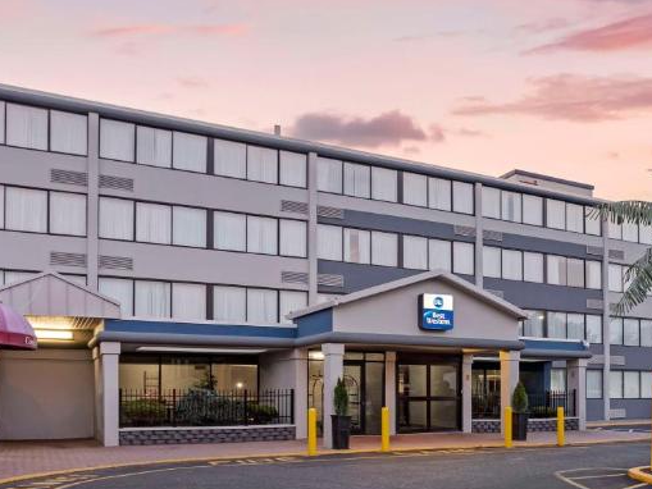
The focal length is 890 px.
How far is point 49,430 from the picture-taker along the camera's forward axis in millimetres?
31726

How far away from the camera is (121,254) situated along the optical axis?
1363 inches

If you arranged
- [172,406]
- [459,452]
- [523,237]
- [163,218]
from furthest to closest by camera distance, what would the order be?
[523,237]
[163,218]
[172,406]
[459,452]

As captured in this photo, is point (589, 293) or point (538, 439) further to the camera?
point (589, 293)

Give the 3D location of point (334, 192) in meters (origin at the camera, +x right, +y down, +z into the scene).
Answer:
(0.43, -2.34, 40.50)

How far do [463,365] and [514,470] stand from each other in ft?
45.0

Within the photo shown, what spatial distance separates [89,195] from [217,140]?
6073mm

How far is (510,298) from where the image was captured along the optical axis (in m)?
46.1

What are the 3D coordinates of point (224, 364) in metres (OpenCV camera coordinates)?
(-3.81, 4.53, 33.72)

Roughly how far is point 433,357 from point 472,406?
2929 millimetres

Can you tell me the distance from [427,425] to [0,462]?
631 inches

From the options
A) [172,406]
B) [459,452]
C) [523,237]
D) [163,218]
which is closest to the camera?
[459,452]

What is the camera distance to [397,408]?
31488 millimetres

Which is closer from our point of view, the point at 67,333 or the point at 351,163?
the point at 67,333

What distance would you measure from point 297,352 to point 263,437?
307 cm

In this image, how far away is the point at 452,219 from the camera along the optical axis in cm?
4452

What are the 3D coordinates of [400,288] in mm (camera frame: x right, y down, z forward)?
(2408, 1430, 28632)

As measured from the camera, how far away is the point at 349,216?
40604 millimetres

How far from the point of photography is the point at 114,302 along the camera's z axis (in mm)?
27821

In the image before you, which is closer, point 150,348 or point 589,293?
point 150,348

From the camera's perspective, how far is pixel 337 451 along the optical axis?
966 inches

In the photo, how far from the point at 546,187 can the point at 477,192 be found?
28.0 ft

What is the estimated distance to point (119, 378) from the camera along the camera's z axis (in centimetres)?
3130
